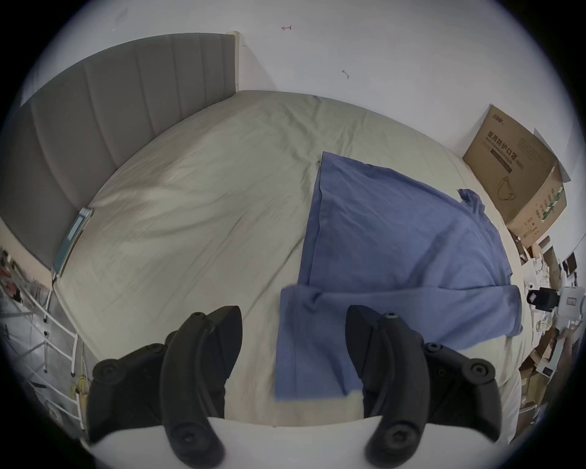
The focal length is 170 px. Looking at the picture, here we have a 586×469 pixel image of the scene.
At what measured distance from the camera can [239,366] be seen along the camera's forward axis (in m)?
0.127

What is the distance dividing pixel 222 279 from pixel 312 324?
10.7 cm

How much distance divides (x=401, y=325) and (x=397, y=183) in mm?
344

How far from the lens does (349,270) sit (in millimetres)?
197

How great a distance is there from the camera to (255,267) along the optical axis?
190 millimetres

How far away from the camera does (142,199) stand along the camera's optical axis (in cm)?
22.8

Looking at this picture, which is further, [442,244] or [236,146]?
[236,146]

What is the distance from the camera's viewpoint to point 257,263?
0.633ft

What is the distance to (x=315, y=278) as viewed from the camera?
18.8 cm

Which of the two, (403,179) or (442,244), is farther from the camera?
(403,179)

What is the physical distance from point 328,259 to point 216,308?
5.44 inches

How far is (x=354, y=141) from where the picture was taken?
0.410 m

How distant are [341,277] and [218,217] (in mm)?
177

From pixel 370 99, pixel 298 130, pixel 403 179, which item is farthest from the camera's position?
pixel 370 99

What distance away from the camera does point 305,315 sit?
163mm

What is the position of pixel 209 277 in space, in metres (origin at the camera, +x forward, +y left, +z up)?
(0.175, 0.092, -0.047)

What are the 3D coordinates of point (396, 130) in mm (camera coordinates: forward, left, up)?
(579, -447, 454)

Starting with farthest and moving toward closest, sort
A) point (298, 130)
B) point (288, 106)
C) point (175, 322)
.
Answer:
1. point (288, 106)
2. point (298, 130)
3. point (175, 322)

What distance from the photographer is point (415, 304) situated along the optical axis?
174mm

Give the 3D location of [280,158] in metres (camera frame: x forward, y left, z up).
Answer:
(0.317, 0.025, 0.151)

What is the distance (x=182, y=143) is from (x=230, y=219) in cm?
31.0

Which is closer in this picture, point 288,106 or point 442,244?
point 442,244

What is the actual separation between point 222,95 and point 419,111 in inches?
41.45
